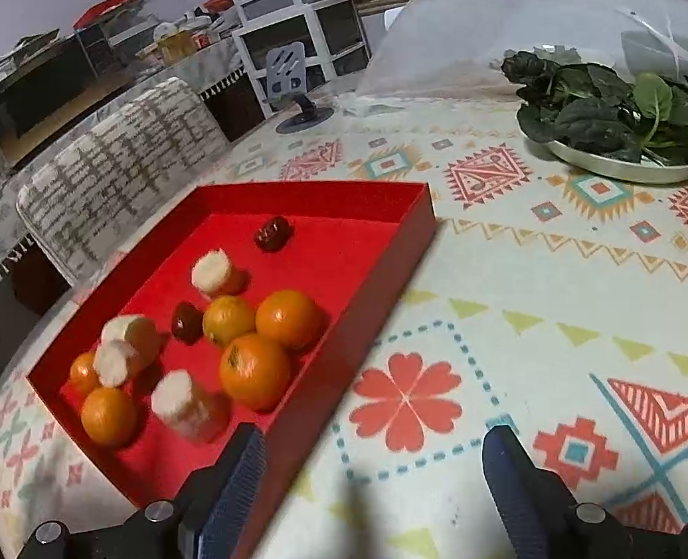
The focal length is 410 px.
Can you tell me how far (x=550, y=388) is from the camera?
16.1cm

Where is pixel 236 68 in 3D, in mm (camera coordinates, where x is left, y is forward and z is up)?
(440, 1449, 854)

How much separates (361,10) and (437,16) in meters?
1.189

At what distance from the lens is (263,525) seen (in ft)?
0.490

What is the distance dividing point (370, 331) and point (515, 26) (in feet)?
1.456

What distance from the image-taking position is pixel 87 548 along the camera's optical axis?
59mm

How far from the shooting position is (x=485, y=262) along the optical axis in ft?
0.759

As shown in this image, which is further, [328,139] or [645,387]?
[328,139]

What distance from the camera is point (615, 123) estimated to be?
0.237 meters

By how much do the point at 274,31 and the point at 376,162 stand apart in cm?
129.6

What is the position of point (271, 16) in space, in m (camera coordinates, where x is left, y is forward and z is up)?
(0.277, 1.258, 0.972)

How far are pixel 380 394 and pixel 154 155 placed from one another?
2.118 ft

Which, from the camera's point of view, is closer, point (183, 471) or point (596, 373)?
point (596, 373)

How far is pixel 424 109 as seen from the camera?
44.0 centimetres

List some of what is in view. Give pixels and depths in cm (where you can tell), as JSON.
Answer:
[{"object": "red tray", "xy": [380, 290], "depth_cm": 21.0}, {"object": "white mesh food cover", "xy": [579, 12]}, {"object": "phone stand", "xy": [297, 97], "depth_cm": 51.0}]

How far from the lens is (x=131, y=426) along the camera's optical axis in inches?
7.98

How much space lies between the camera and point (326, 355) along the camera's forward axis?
176mm

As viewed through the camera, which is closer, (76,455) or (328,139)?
(76,455)
